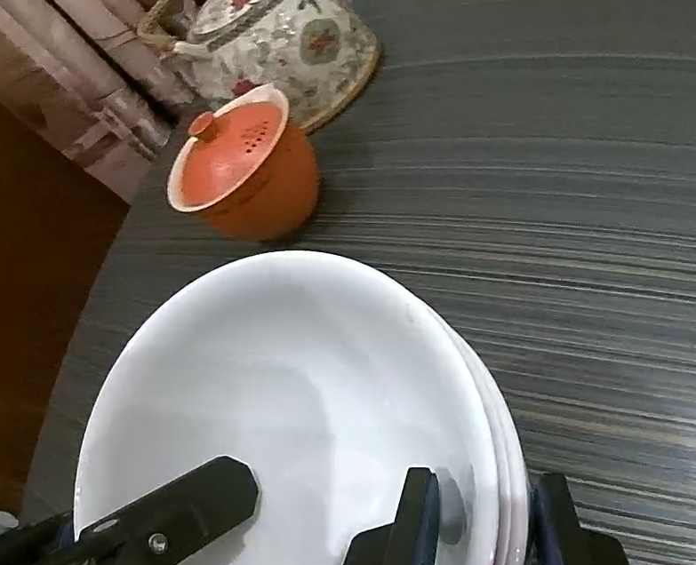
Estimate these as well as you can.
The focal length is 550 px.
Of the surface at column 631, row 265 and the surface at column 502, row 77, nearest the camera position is the surface at column 631, row 265.
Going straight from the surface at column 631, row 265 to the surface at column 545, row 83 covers 15 centimeters.
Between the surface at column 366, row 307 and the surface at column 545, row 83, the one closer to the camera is the surface at column 366, row 307.
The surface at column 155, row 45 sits 37 centimeters from the camera.
